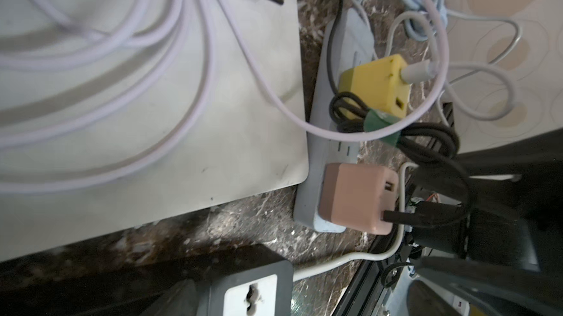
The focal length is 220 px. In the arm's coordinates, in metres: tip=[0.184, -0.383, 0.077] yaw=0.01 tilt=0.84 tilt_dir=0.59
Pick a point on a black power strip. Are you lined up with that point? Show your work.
Black power strip: at (250, 305)
Where the gripper would land, going straight down: (247, 259)
Gap right in the picture ≈ 0.000 m
Gap up in the picture ≈ -0.024 m
Picture right, in the arm's axes = (cos(yaw), sin(yaw)) = (cos(0.01), sin(0.01)) = (1.000, 0.010)
Picture up, in the arm's axes = (-sin(yaw), cos(yaw)) = (-0.010, 1.000)
Move = gap right × picture right + gap up × picture up = 0.000 × (1.000, 0.010) + (-0.024) × (-0.010, 1.000) = (0.000, -0.024) m
New position = tip + move = (0.184, -0.383) + (0.000, -0.024) = (0.184, -0.407) m
Length of the move = √(0.000² + (-0.024)²) = 0.024 m
Lined up (within 0.02 m)? 0.024 ≥ 0.02, so no
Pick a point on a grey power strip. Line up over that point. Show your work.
Grey power strip: at (319, 164)
Where the gripper would land, going straight down: (247, 259)
Gap right in the picture ≈ 0.069 m
Gap up in the picture ≈ 0.051 m
Picture right, in the arm's axes = (cos(yaw), sin(yaw)) = (cos(0.01), sin(0.01)) = (1.000, 0.010)
Picture up, in the arm's axes = (-sin(yaw), cos(yaw)) = (-0.010, 1.000)
Move = gap right × picture right + gap up × picture up = 0.069 × (1.000, 0.010) + 0.051 × (-0.010, 1.000) = (0.068, 0.052) m
New position = tip + move = (0.184, -0.383) + (0.068, 0.052) = (0.252, -0.331) m
Length of the move = √(0.068² + 0.052²) = 0.086 m
Already lined up (within 0.02 m)? 0.086 ≥ 0.02, so no
